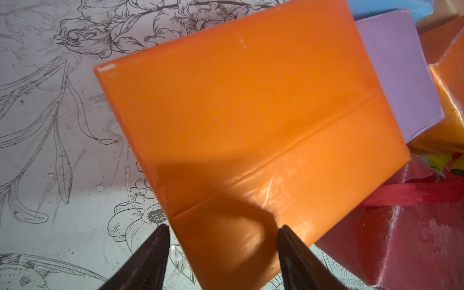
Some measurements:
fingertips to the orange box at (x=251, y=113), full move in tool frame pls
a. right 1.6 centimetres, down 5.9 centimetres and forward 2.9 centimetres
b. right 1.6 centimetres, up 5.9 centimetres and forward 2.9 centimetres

b

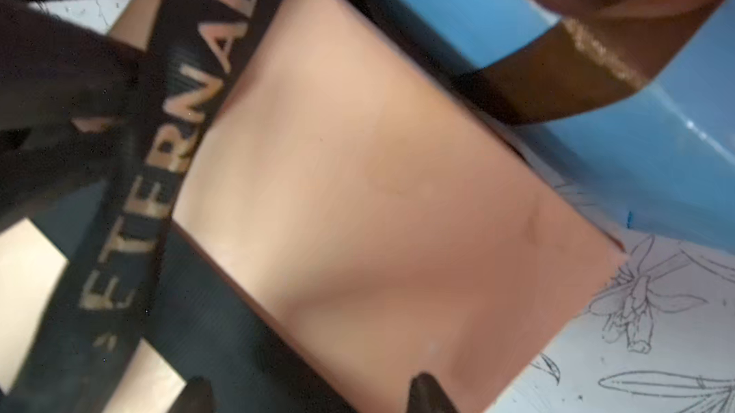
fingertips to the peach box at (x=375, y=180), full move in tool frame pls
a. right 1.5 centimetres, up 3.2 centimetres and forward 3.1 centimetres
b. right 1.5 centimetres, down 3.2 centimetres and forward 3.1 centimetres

a

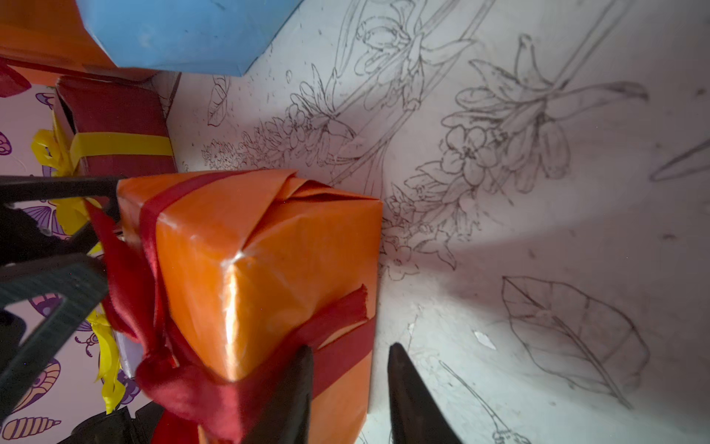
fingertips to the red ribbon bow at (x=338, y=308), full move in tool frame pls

left 0.5 centimetres, up 1.0 centimetres and forward 1.5 centimetres

